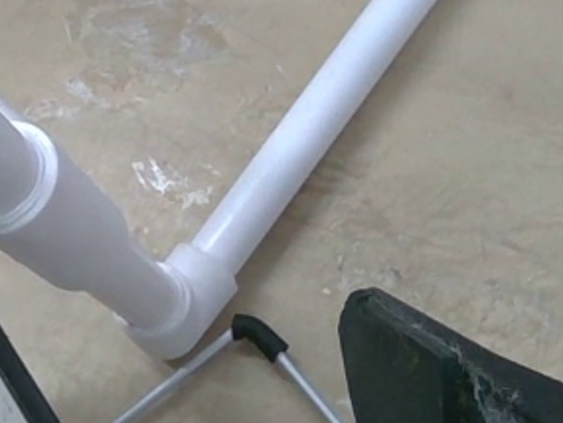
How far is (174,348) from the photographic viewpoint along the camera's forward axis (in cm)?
36.8

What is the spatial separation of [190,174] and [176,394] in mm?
109

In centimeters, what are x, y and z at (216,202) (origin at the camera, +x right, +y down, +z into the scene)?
(-3.3, -0.4, 41.8)

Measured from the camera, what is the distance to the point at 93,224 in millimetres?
253

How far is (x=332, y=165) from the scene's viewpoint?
0.418 metres

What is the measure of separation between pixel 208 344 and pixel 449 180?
5.16 inches

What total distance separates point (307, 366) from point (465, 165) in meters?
0.116

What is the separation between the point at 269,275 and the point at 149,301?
90 millimetres

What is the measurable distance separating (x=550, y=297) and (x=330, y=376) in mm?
95

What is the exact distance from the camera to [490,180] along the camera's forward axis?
0.405m

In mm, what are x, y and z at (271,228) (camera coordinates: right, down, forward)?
(-6, 8, 409)

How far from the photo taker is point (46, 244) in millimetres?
237

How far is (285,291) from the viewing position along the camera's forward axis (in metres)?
0.397

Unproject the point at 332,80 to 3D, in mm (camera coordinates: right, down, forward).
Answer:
(21, -60, 404)

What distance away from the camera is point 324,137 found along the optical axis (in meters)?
0.401

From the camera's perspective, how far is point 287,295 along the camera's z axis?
1.302 feet

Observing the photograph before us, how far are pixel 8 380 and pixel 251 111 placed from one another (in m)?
0.276

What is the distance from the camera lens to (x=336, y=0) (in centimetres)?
45.3
